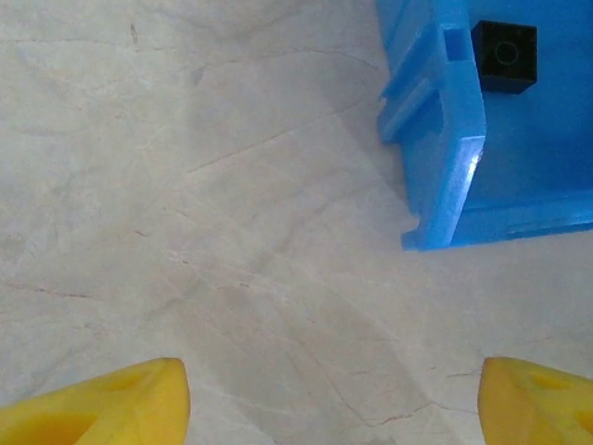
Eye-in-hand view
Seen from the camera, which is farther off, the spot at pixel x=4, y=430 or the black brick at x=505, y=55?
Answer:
The black brick at x=505, y=55.
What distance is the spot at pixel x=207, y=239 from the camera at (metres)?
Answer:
Approx. 0.258 metres.
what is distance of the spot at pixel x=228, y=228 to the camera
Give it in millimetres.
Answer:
Approx. 259 millimetres.
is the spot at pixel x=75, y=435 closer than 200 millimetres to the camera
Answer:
Yes.
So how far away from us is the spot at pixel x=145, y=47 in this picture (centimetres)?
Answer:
Approx. 26.5 centimetres.
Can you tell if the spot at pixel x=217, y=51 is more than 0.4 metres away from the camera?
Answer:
No.
